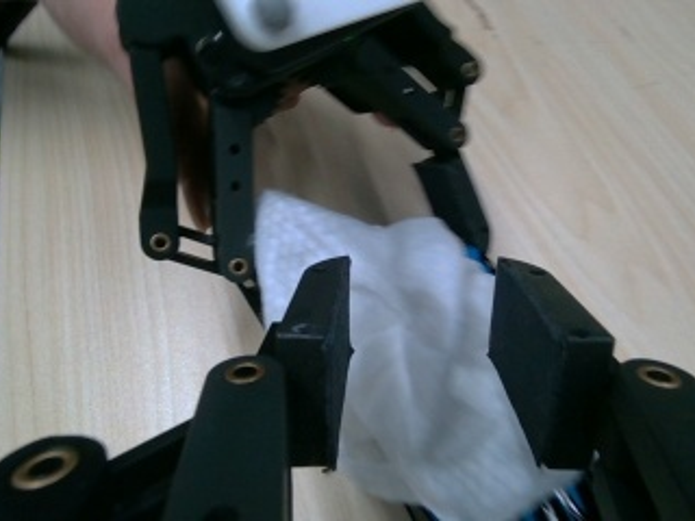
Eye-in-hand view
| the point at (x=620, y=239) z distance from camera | 0.20 meters |
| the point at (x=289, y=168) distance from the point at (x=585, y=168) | 0.14 meters |
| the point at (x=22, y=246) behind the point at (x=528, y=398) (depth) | 0.12 meters |
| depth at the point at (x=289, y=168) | 0.22 meters |
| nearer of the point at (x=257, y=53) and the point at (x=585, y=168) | the point at (x=257, y=53) |
